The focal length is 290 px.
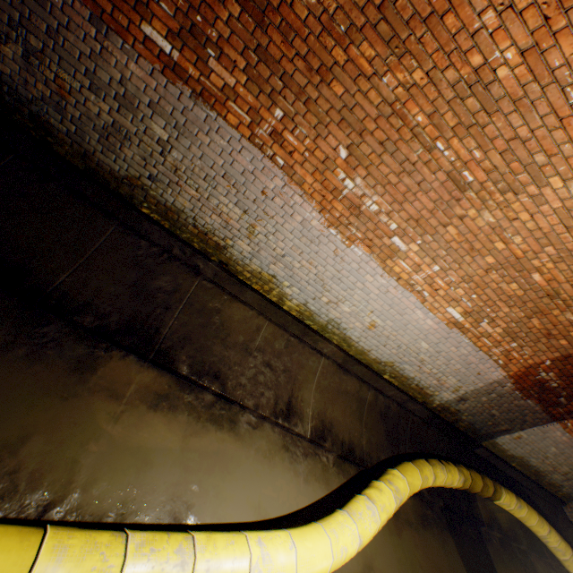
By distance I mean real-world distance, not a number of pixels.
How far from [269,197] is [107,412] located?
293cm

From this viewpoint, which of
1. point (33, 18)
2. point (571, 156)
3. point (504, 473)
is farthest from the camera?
point (504, 473)

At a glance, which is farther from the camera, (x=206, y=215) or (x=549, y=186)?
(x=206, y=215)

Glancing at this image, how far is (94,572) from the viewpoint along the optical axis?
1708 mm

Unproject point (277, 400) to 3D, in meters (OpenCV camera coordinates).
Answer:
(-0.13, 1.68, 4.21)

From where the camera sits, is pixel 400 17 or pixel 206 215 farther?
pixel 206 215

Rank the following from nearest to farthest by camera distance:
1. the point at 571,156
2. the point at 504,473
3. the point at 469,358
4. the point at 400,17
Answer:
1. the point at 400,17
2. the point at 571,156
3. the point at 469,358
4. the point at 504,473

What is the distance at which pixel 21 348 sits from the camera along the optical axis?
2705 millimetres

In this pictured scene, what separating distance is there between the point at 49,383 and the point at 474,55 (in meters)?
4.54

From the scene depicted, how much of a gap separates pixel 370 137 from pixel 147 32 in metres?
2.35

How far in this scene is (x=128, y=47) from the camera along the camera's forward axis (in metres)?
2.78

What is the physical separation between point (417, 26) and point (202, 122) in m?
2.14

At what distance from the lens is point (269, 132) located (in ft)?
10.2

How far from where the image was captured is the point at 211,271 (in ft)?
13.9

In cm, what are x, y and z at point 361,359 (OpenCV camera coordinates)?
(139, 135, 531)

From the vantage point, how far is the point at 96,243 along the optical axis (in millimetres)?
3574

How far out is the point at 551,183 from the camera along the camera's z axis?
269 cm

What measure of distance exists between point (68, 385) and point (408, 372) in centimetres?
520

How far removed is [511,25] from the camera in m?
1.93

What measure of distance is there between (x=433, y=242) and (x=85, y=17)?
436 centimetres

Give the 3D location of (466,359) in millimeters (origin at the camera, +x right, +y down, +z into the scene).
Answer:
(3167, 1287, 5055)

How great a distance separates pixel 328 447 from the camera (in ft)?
14.3

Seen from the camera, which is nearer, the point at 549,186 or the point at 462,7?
the point at 462,7
